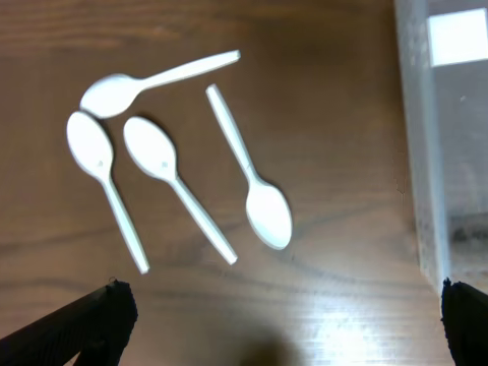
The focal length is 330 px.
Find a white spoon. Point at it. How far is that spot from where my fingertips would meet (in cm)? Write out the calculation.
Where the fingertips would meet: at (280, 300), depth ≈ 9.5 cm
White spoon: at (151, 148), depth ≈ 31.8 cm
Ahead = object depth - fingertip depth = 31.8 - 9.5 = 22.3 cm
Right of the fingertips ≈ -12.7 cm
Down from the fingertips ≈ -6.7 cm
Total distance = sqrt(ahead^2 + right^2 + down^2) = sqrt(22.3^2 + (-12.7)^2 + (-6.7)^2) = 26.5 cm
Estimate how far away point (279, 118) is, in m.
0.32
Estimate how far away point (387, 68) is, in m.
0.31
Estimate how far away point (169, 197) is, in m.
0.33
